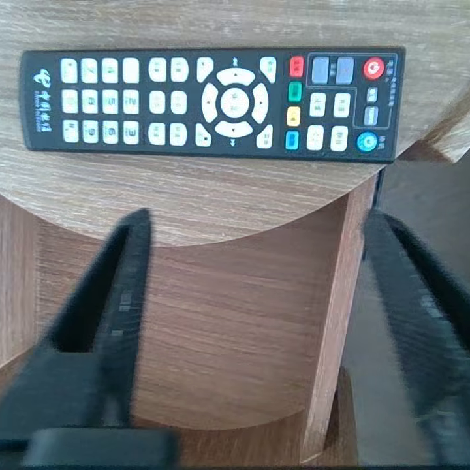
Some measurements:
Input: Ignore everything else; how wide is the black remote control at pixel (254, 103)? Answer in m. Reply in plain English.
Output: A grasp on the black remote control at pixel (254, 103) requires a jaw opening of about 0.048 meters.
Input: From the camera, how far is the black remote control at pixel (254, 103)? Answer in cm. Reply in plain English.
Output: The range from the camera to the black remote control at pixel (254, 103) is 19.2 centimeters.
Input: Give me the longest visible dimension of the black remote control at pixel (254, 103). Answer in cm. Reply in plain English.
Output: Tip to tip, the black remote control at pixel (254, 103) measures about 18.8 centimeters.
